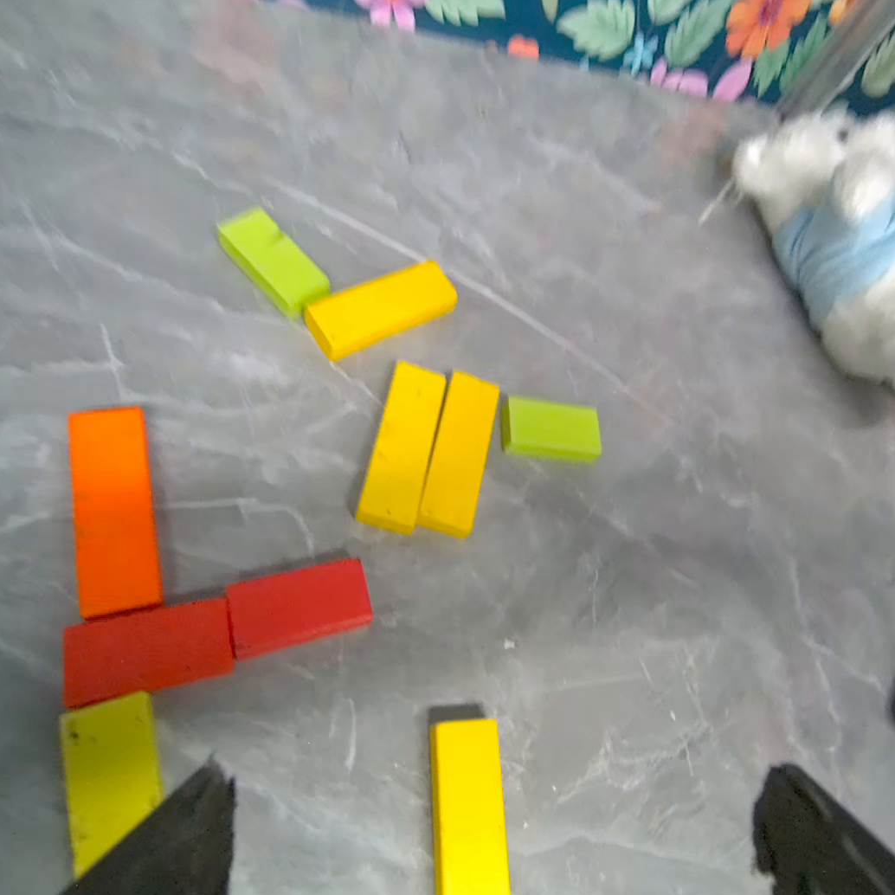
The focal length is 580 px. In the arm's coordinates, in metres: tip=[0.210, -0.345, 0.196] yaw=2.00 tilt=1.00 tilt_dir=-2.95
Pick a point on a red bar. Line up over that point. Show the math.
Red bar: at (144, 650)
Spot straight below the gripper: (354, 797)
Gap right in the picture ≈ -0.092 m
Gap up in the picture ≈ 0.050 m
Picture right, in the arm's axes = (cos(yaw), sin(yaw)) = (cos(2.00), sin(2.00)) = (-0.416, 0.909)
Picture up, in the arm's axes = (-sin(yaw), cos(yaw)) = (-0.909, -0.416)
Move = gap right × picture right + gap up × picture up = -0.092 × (-0.416, 0.909) + 0.050 × (-0.909, -0.416) = (-0.007, -0.104) m
New position = tip + move = (0.210, -0.345) + (-0.007, -0.104) = (0.203, -0.449) m
Length of the move = √((-0.007)² + (-0.104)²) = 0.104 m
Lined up before moving (within 0.02 m)? 0.104 ≥ 0.02, so no
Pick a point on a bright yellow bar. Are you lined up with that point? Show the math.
Bright yellow bar: at (469, 840)
Spot straight below the gripper: (354, 797)
Gap right in the picture ≈ 0.049 m
Gap up in the picture ≈ -0.016 m
Picture right, in the arm's axes = (cos(yaw), sin(yaw)) = (cos(2.00), sin(2.00)) = (-0.416, 0.909)
Picture up, in the arm's axes = (-sin(yaw), cos(yaw)) = (-0.909, -0.416)
Move = gap right × picture right + gap up × picture up = 0.049 × (-0.416, 0.909) + (-0.016) × (-0.909, -0.416) = (-0.006, 0.051) m
New position = tip + move = (0.210, -0.345) + (-0.006, 0.051) = (0.204, -0.294) m
Length of the move = √((-0.006)² + 0.051²) = 0.051 m
Lined up (within 0.02 m)? 0.051 ≥ 0.02, so no
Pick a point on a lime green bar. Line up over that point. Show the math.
Lime green bar: at (551, 429)
Spot straight below the gripper: (354, 797)
Gap right in the picture ≈ 0.093 m
Gap up in the picture ≈ 0.185 m
Picture right, in the arm's axes = (cos(yaw), sin(yaw)) = (cos(2.00), sin(2.00)) = (-0.416, 0.909)
Picture up, in the arm's axes = (-sin(yaw), cos(yaw)) = (-0.909, -0.416)
Move = gap right × picture right + gap up × picture up = 0.093 × (-0.416, 0.909) + 0.185 × (-0.909, -0.416) = (-0.207, 0.008) m
New position = tip + move = (0.210, -0.345) + (-0.207, 0.008) = (0.003, -0.337) m
Length of the move = √((-0.207)² + 0.008²) = 0.207 m
Lined up before moving (within 0.02 m)? 0.207 ≥ 0.02, so no
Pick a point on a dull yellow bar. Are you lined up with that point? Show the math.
Dull yellow bar: at (110, 775)
Spot straight below the gripper: (354, 797)
Gap right in the picture ≈ -0.092 m
Gap up in the picture ≈ 0.007 m
Picture right, in the arm's axes = (cos(yaw), sin(yaw)) = (cos(2.00), sin(2.00)) = (-0.416, 0.909)
Picture up, in the arm's axes = (-sin(yaw), cos(yaw)) = (-0.909, -0.416)
Move = gap right × picture right + gap up × picture up = -0.092 × (-0.416, 0.909) + 0.007 × (-0.909, -0.416) = (0.032, -0.087) m
New position = tip + move = (0.210, -0.345) + (0.032, -0.087) = (0.242, -0.432) m
Length of the move = √(0.032² + (-0.087)²) = 0.093 m
Lined up (within 0.02 m)? 0.093 ≥ 0.02, so no
